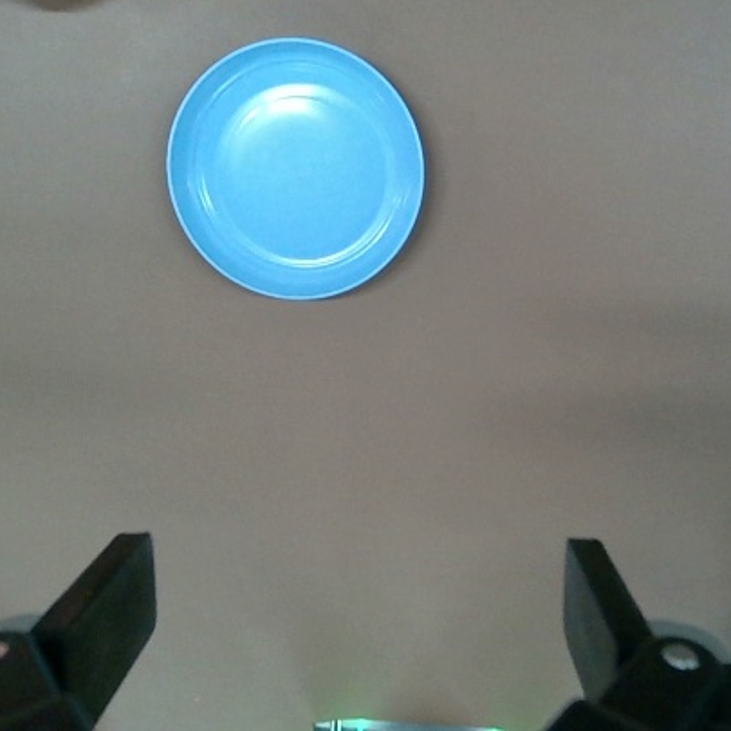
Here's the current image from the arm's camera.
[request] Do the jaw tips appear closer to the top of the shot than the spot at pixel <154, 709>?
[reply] yes
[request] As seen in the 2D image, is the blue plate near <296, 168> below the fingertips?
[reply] no
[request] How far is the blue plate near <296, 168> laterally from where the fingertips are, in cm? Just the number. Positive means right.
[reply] -7.7
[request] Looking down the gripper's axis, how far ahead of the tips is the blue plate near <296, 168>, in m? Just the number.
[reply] 0.406
